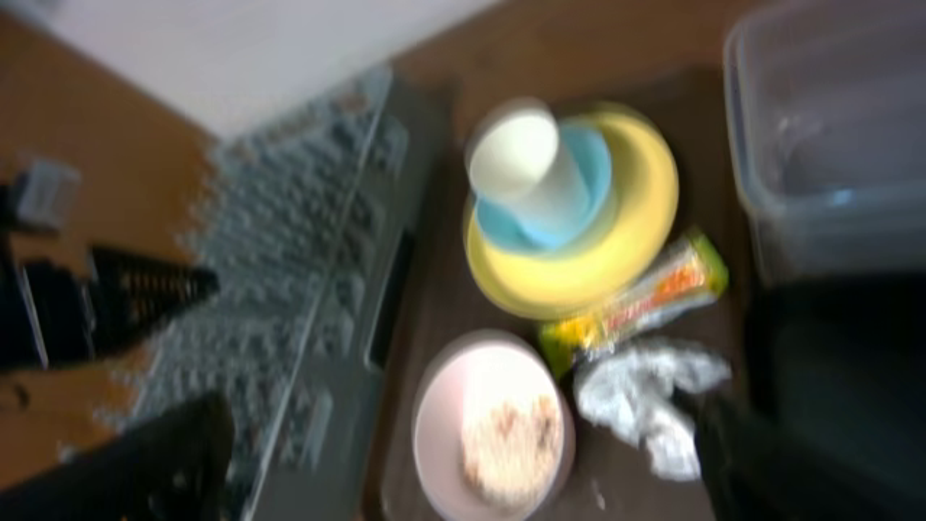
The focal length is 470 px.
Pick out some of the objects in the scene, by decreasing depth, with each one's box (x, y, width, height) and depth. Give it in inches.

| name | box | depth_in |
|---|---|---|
| gray dish rack | [117, 68, 332, 452] | 24.4 |
| white cup | [466, 100, 124, 136] | 14.7 |
| blue bowl | [475, 124, 137, 131] | 14.4 |
| yellow plate | [466, 104, 213, 216] | 14.2 |
| pink bowl | [412, 330, 162, 191] | 13.9 |
| clear plastic container | [725, 0, 201, 285] | 12.1 |
| yellow snack wrapper | [540, 230, 188, 149] | 12.1 |
| crumpled clear plastic wrapper | [574, 337, 157, 143] | 11.4 |

